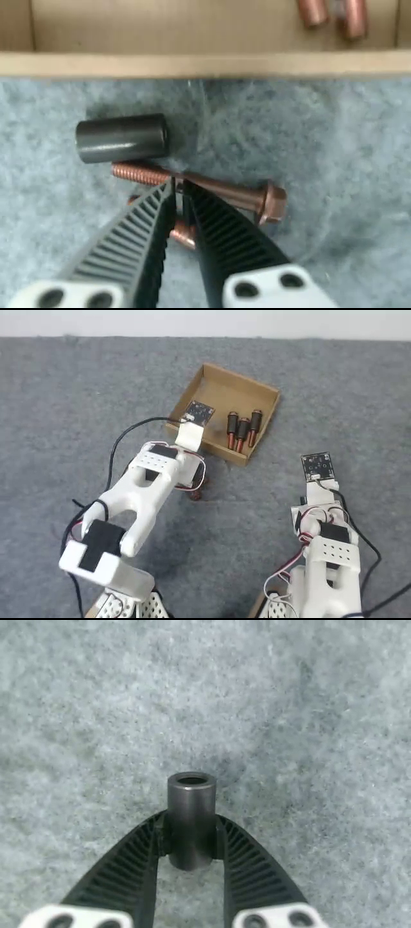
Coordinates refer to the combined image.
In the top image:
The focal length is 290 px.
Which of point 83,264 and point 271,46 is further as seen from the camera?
point 271,46

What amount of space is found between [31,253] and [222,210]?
0.330 feet

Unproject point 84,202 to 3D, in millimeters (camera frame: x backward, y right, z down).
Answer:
(-138, -57, 23)

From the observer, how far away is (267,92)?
130 millimetres

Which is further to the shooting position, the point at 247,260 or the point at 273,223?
the point at 273,223

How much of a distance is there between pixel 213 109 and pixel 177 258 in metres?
0.073

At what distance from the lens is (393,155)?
131 millimetres

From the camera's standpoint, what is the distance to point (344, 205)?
0.136m

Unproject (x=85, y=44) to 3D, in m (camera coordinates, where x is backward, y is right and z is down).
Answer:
(-0.137, -0.056, -0.051)

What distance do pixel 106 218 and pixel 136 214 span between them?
4.1 cm

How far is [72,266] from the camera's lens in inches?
3.27

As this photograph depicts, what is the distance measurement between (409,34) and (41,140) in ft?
0.544

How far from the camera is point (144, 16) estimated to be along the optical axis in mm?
133

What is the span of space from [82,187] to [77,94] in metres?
0.043

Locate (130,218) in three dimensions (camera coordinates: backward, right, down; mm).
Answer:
(-103, -27, 23)

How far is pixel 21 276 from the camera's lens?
144mm

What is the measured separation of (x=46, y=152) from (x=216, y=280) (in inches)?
3.90

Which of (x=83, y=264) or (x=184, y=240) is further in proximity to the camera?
(x=184, y=240)

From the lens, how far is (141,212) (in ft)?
0.342

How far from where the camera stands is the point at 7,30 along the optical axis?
0.122 metres

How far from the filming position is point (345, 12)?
12.5 cm
